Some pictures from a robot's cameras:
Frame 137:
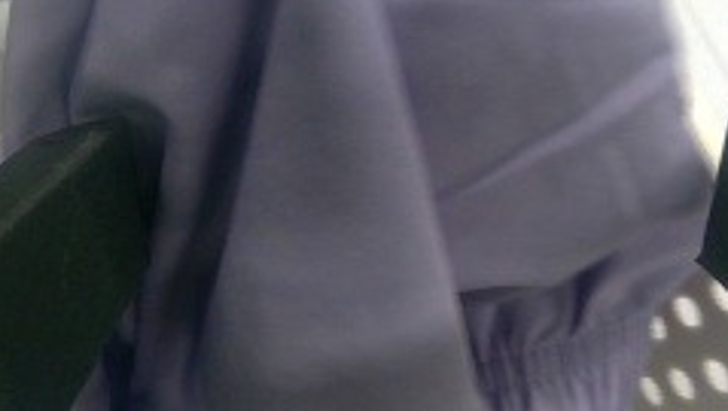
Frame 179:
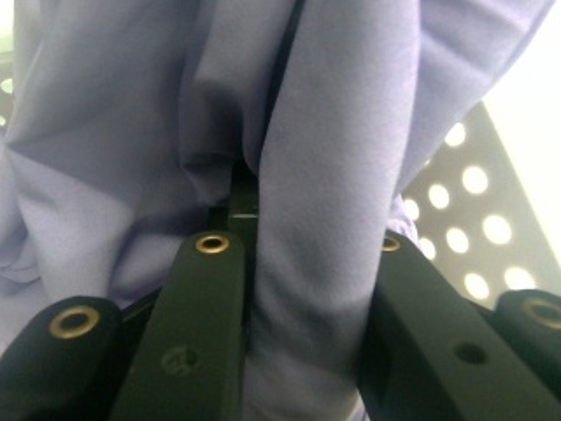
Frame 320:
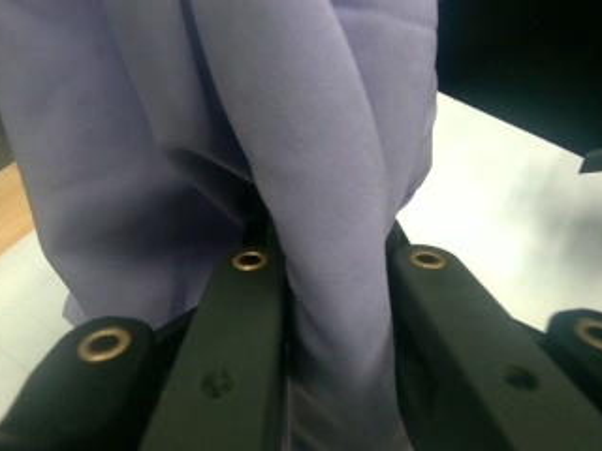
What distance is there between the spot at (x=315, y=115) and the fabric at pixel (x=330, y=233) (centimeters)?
2.0 centimetres

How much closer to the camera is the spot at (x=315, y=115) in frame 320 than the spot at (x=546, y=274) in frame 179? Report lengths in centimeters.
3.3 centimetres

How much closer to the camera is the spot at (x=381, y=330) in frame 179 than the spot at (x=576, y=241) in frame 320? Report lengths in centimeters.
35.7 centimetres

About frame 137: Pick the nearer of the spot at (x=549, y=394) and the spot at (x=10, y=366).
the spot at (x=10, y=366)

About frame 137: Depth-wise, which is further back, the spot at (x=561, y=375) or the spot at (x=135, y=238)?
the spot at (x=561, y=375)

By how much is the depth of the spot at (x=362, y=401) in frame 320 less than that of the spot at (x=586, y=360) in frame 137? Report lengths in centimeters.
4.5 centimetres

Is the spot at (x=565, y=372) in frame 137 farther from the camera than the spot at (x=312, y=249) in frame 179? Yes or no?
yes

